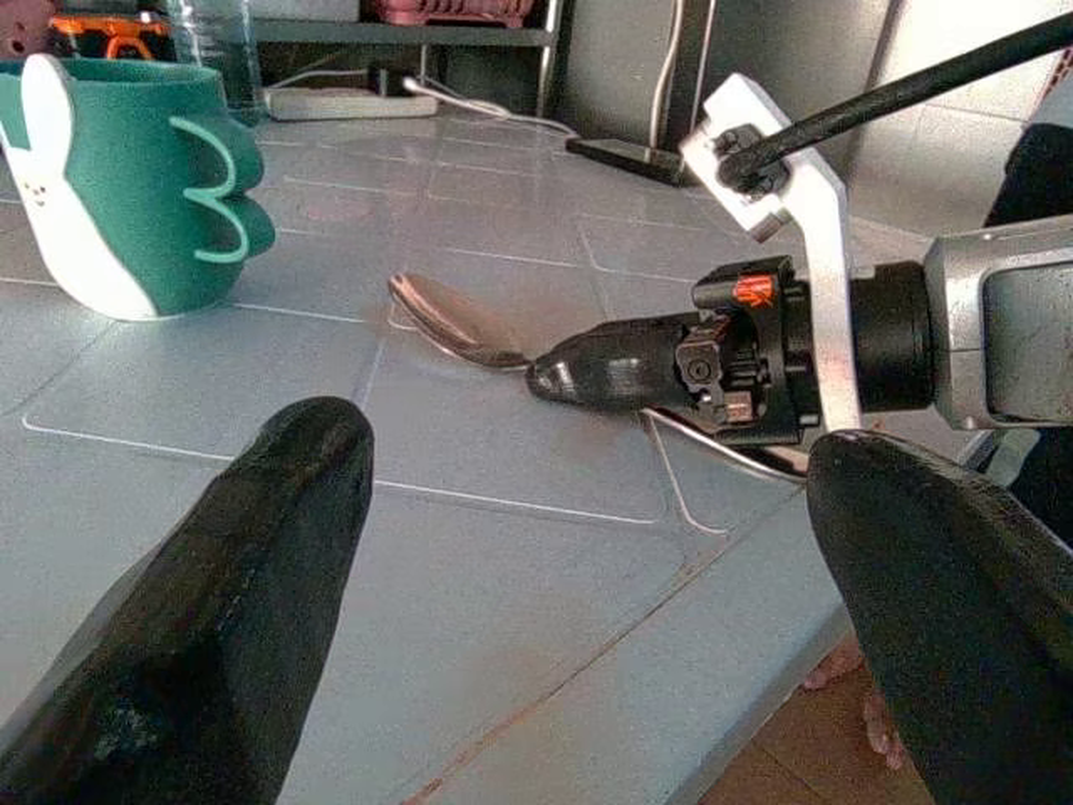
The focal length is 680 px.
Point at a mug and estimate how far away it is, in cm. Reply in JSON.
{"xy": [126, 183], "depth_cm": 24.9}
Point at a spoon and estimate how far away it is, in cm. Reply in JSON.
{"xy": [463, 327], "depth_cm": 27.9}
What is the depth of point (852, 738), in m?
0.945
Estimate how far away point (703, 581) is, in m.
0.192
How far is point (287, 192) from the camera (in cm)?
46.3
